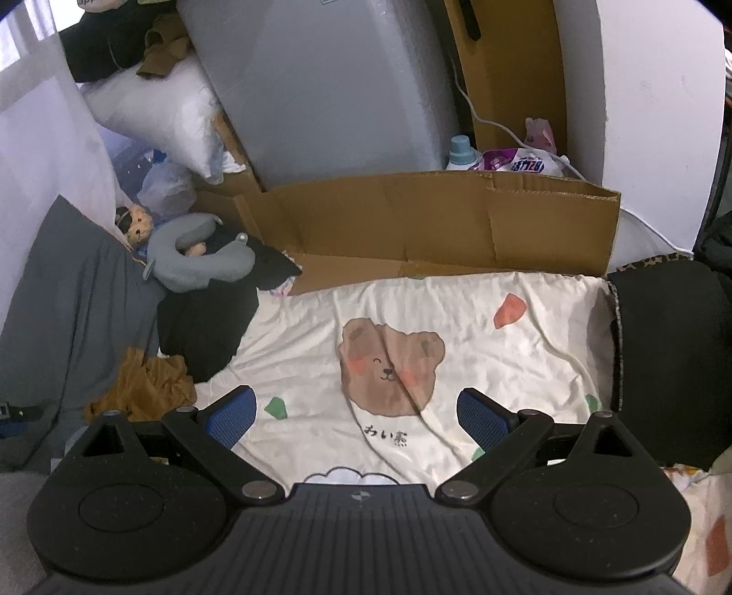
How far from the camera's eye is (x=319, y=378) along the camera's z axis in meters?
0.61

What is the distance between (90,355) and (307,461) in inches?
21.82

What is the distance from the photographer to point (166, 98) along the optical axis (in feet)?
1.84

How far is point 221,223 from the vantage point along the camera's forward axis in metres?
0.85

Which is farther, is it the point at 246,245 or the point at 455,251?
the point at 246,245

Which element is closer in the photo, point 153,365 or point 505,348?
point 505,348

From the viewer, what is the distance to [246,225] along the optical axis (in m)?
0.84

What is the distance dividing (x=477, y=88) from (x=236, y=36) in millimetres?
542

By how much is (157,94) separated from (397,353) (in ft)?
2.57

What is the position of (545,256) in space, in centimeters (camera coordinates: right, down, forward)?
(33.6, -10.5, 56.5)

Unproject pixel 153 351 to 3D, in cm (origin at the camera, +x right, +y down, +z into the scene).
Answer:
(-51.9, 9.4, 71.5)

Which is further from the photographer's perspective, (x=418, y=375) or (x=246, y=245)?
(x=246, y=245)

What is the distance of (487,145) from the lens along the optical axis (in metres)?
0.71

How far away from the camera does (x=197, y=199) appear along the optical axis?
80.5cm

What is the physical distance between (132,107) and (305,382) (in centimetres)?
76.5

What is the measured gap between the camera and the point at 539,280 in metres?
0.57

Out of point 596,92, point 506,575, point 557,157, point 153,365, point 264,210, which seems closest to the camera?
point 506,575

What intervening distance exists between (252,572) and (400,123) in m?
0.65

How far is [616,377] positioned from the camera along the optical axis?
0.38 meters

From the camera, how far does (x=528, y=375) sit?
0.49 metres

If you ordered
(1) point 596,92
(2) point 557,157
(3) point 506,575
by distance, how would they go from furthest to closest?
(2) point 557,157
(1) point 596,92
(3) point 506,575

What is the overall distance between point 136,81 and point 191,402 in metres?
0.77

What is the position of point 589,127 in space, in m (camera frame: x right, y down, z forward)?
(0.390, -0.323, 0.430)
